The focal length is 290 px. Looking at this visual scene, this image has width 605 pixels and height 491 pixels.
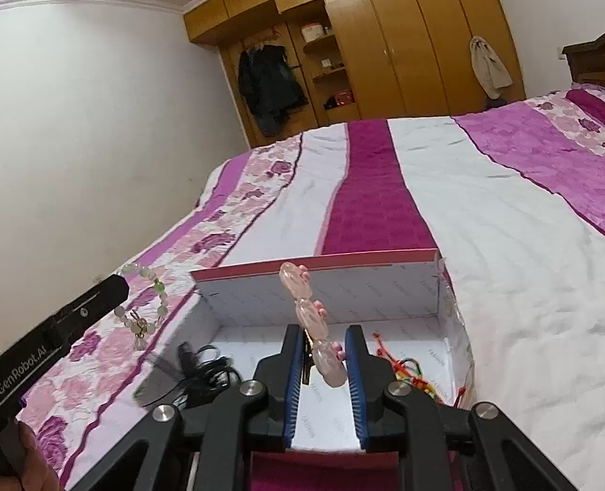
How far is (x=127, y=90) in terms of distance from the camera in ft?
5.49

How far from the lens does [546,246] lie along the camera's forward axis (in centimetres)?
27.0

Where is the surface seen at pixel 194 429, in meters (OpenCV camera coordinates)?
(-0.030, 0.048, 0.062)

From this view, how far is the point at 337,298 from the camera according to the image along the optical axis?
0.28 m

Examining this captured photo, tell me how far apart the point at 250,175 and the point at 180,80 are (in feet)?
6.28

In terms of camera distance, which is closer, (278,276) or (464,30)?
(278,276)

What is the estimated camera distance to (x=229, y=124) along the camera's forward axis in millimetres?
2927

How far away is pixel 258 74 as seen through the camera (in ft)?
8.83

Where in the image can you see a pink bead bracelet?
(307,311)

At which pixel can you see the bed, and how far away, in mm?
(535,263), 256 mm

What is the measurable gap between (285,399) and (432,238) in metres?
0.38

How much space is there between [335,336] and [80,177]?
6.005 ft

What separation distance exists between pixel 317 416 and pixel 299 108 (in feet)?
10.32

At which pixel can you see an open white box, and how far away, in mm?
(246, 287), 308 mm

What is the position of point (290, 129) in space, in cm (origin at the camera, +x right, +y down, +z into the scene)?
(-14.6, -128.6, 302.9)

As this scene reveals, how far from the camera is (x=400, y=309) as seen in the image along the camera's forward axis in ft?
0.88

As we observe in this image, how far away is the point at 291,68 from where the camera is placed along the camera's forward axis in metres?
2.71

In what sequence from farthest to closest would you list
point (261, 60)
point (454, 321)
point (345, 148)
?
1. point (261, 60)
2. point (345, 148)
3. point (454, 321)

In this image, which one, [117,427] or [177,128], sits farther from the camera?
[177,128]

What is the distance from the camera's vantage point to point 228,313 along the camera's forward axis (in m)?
0.34
